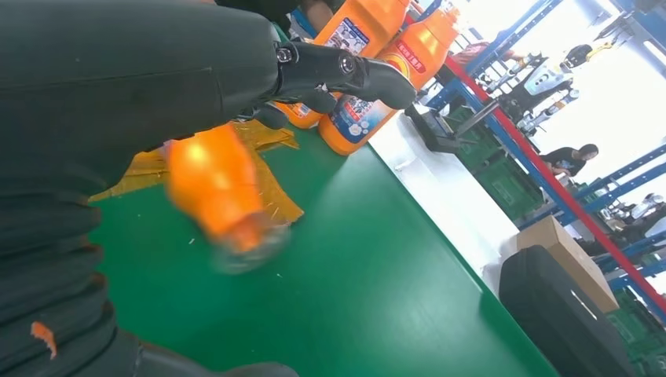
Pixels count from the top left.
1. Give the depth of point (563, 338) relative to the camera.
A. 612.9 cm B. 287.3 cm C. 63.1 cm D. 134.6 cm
C
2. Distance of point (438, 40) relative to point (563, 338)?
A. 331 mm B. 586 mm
B
